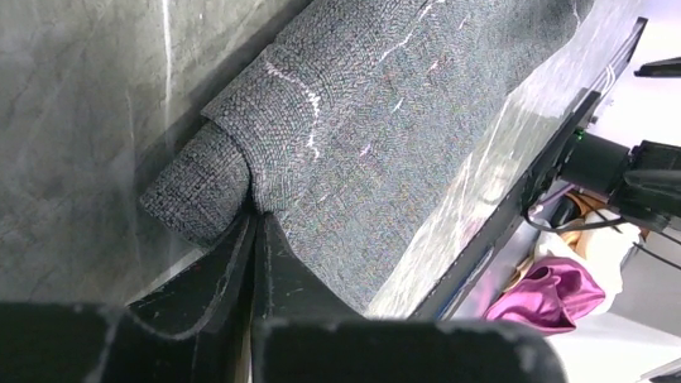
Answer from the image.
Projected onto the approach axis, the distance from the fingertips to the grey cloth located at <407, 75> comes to 6.1cm.
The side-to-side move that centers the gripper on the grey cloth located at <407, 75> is 5.4cm to the right.
